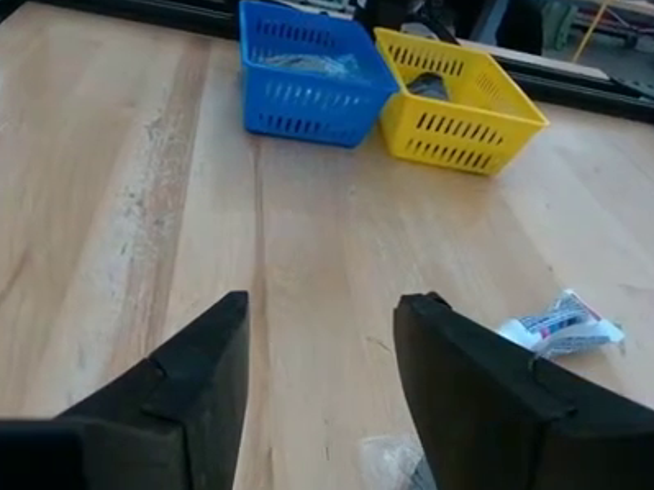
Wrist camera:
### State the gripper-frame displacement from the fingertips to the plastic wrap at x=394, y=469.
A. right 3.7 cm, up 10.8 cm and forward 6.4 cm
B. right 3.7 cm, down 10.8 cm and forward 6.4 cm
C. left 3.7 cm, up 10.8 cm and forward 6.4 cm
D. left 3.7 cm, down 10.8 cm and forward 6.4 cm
B

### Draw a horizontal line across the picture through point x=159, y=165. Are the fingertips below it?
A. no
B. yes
B

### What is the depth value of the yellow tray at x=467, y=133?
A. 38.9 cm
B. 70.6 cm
A

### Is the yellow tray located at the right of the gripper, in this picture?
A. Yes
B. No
A

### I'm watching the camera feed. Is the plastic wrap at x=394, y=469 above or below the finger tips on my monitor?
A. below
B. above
A

